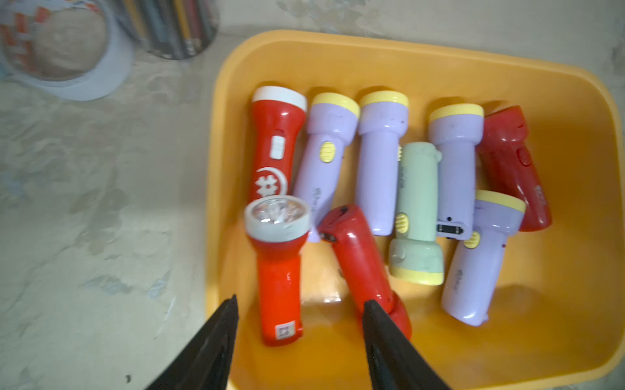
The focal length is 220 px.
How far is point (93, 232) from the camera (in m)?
0.19
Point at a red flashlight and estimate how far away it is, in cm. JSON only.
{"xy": [504, 153], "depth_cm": 22.7}
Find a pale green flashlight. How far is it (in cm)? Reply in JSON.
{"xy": [415, 253], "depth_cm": 19.4}
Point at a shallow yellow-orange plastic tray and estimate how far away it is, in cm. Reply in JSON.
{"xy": [550, 337], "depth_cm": 21.8}
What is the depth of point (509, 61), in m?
0.18
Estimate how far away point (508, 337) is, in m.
0.22
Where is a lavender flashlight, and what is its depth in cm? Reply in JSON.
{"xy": [382, 126], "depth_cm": 19.5}
